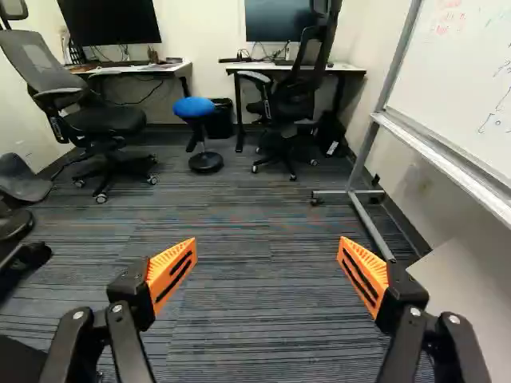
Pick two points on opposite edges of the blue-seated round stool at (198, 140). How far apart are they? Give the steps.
Actual span ≈ 61.4 cm
Edge pixels: (192, 96), (204, 173)
Span in the image = sqrt((204 - 192)^2 + (173 - 96)^2) = 78 px
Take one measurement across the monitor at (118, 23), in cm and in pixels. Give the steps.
Actual span ≈ 79.9 cm
Edge pixels: (66, 23), (156, 23)
Span in the image = 156 - 66 = 90 px
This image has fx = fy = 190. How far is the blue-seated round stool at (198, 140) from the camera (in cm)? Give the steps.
Distance = focal length * actual span / span in the image = 190 * 61.4 / 78 = 149.6 cm
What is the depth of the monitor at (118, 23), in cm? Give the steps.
Distance = focal length * actual span / span in the image = 190 * 79.9 / 90 = 168.7 cm
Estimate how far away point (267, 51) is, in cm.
190.0
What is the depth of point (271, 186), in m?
1.630
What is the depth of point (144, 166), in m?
1.819
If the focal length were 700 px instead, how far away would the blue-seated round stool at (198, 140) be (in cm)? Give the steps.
Distance = focal length * actual span / span in the image = 700 * 61.4 / 78 = 551.0 cm
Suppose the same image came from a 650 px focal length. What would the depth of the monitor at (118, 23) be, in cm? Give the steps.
Distance = focal length * actual span / span in the image = 650 * 79.9 / 90 = 577.1 cm
